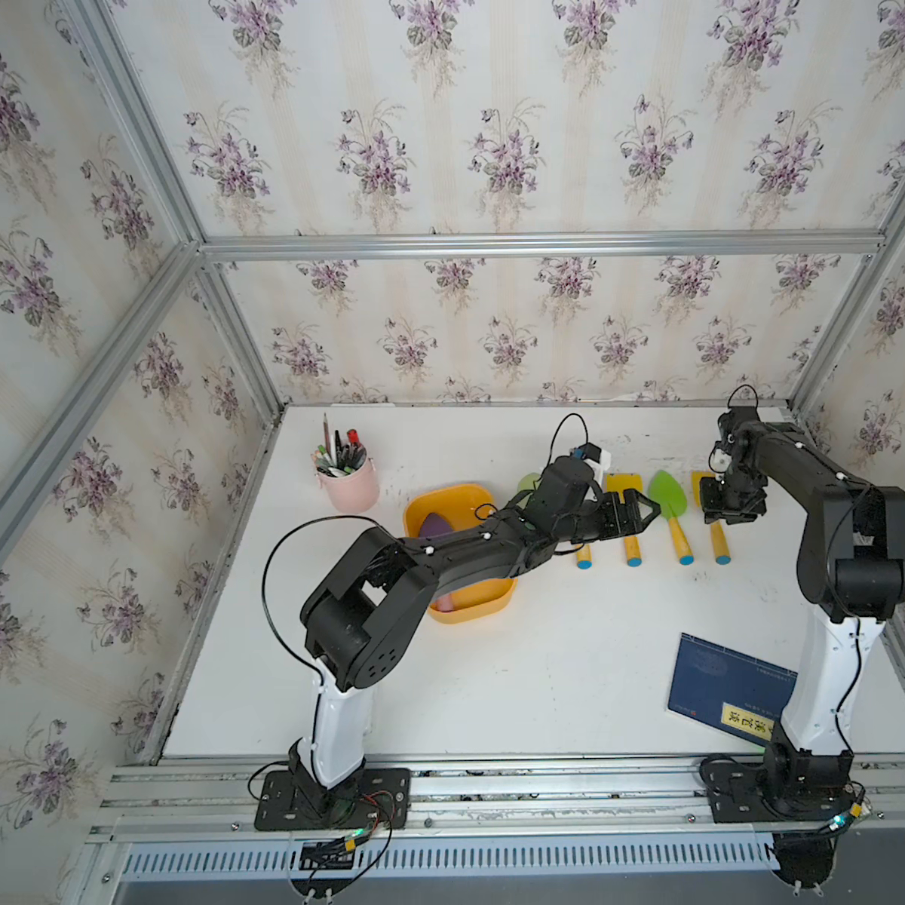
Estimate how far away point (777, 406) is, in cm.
126.1
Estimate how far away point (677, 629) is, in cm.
91.1
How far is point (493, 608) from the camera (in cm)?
89.2
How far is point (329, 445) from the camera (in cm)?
100.5
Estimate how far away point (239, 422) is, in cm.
113.9
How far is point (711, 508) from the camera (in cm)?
91.6
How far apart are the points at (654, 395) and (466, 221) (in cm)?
58.3
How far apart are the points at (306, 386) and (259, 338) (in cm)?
14.5
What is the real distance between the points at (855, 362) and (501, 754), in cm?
97.3
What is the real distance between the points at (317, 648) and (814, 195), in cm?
101.9
